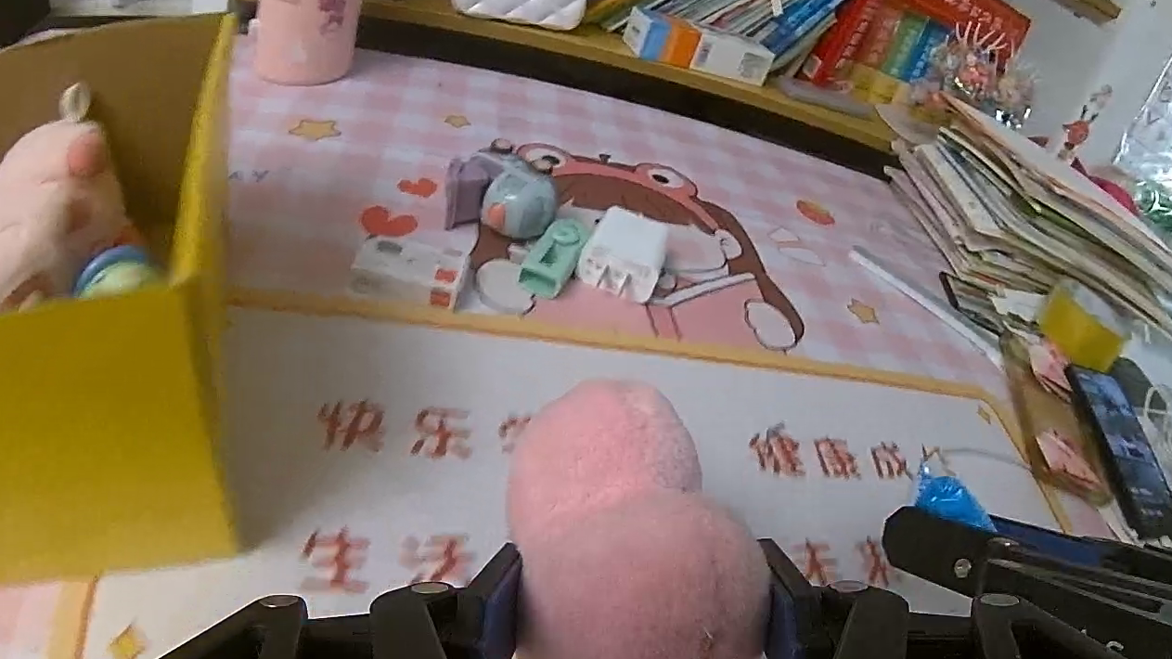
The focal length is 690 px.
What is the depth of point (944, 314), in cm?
52.0
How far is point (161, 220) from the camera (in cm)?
29.9
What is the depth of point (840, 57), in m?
0.704
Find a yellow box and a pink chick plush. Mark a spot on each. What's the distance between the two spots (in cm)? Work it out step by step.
Yellow box: at (57, 429), depth ~ 13.1 cm
Pink chick plush: at (644, 597), depth ~ 10.9 cm
Difference across the image ~ 15.4 cm
Depth difference = 13.1 - 10.9 = 2.2 cm
Distance = sqrt(difference across the image**2 + depth difference**2) = sqrt(15.4**2 + 2.2**2) = 15.6 cm
